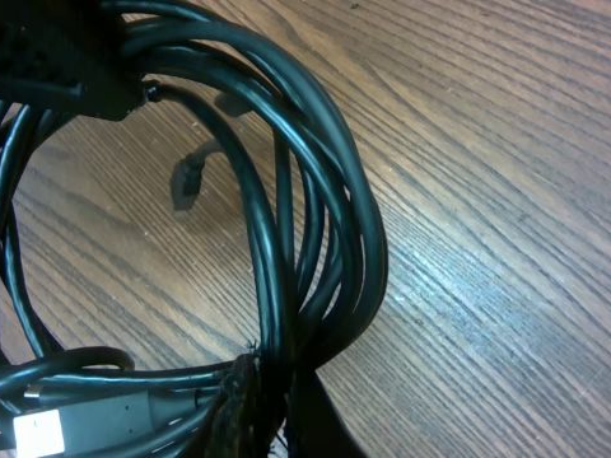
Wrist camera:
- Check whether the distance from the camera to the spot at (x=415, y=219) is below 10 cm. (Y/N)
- N
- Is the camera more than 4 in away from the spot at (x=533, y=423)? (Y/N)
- Y
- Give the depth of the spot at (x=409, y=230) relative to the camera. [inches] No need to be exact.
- 8 in
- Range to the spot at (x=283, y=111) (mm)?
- 98 mm
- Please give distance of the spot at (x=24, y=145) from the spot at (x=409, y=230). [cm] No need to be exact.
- 17 cm
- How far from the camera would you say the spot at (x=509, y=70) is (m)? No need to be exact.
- 0.23 m
